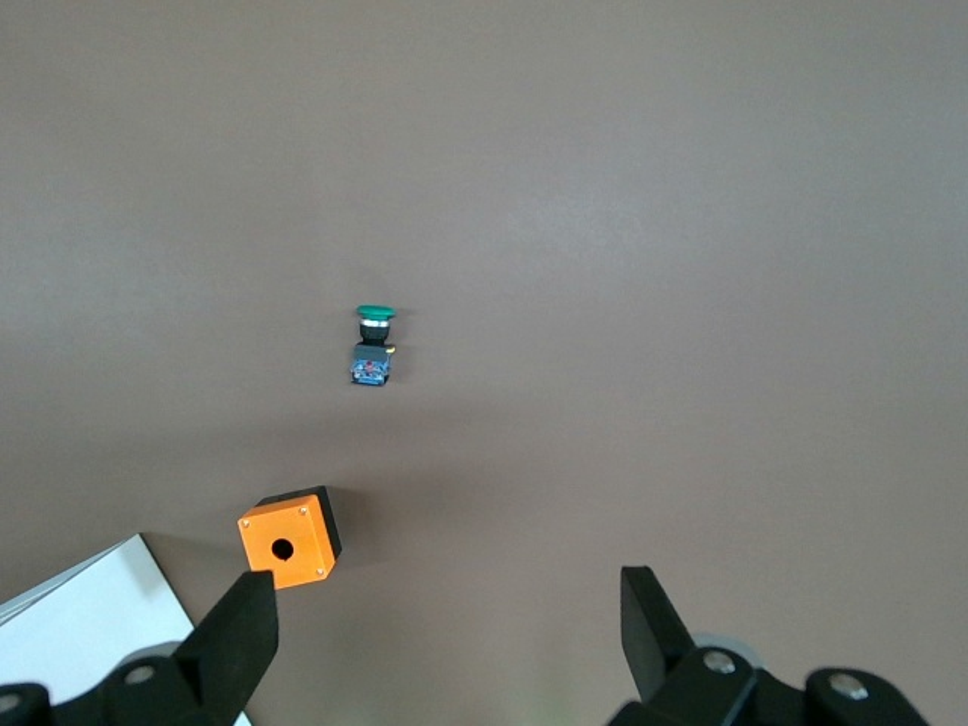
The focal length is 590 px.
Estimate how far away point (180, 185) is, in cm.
59.1
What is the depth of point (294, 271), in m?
0.601
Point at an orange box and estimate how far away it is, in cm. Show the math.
Position in the image: (291, 537)
Opposite edges: (279, 496), (302, 582)
Apparent span = √((302 - 279)² + (582 - 496)²) = 89 px
Physical span ≈ 8.8 cm
Distance = focal length · physical span / apparent span = 590 · 8.8 / 89 = 58.3 cm
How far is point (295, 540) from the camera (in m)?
0.568
